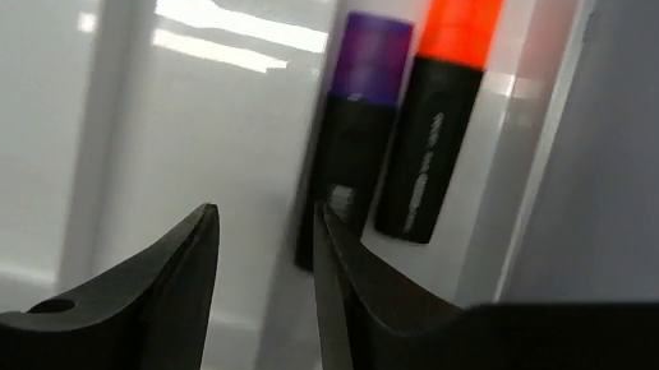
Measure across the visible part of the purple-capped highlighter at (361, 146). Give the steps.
True size ≈ 2.7 cm
Edges: (319, 136), (384, 153)
Apparent size = √((384 - 319)² + (153 - 136)²) = 67 px
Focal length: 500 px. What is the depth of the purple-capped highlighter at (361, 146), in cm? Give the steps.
Distance from the camera = focal length · true size / apparent size = 500 · 2.7 / 67 = 20.1 cm
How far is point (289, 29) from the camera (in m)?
0.203
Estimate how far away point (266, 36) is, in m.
0.204
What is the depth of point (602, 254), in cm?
18.7
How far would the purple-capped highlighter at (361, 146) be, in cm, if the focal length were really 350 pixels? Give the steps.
Distance from the camera = focal length · true size / apparent size = 350 · 2.7 / 67 = 14.1 cm
